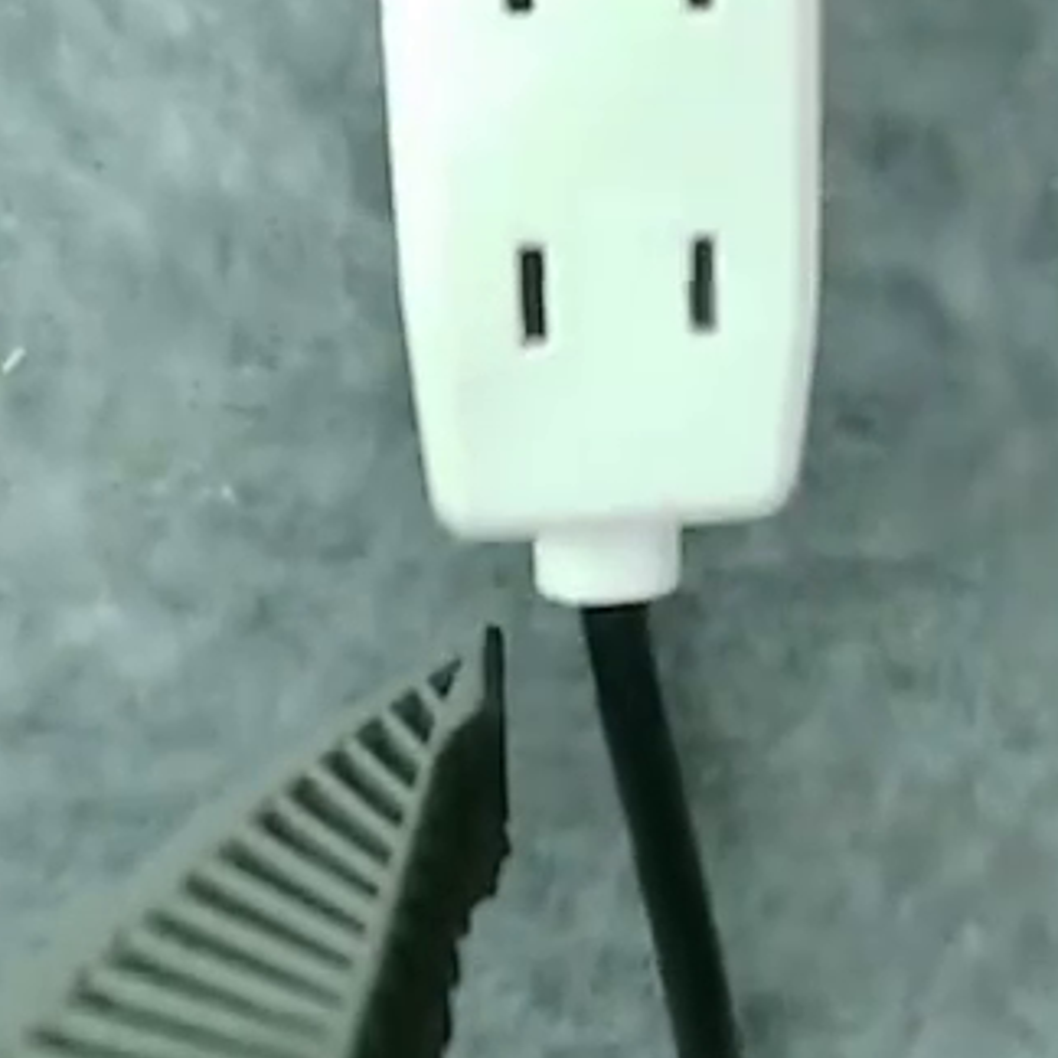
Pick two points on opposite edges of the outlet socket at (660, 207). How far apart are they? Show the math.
True size ≈ 3.0 cm
Edge pixels: (393, 207), (817, 207)
Apparent size = 817 - 393 = 424 px
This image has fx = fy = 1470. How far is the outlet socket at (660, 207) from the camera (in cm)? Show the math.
Depth = focal length · true size / apparent size = 1470 · 3.0 / 424 = 10.4 cm
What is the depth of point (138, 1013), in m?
0.084
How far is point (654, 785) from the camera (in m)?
0.131
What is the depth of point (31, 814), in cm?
12.6
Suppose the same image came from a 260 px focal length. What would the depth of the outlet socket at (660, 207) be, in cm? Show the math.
Depth = focal length · true size / apparent size = 260 · 3.0 / 424 = 1.8 cm
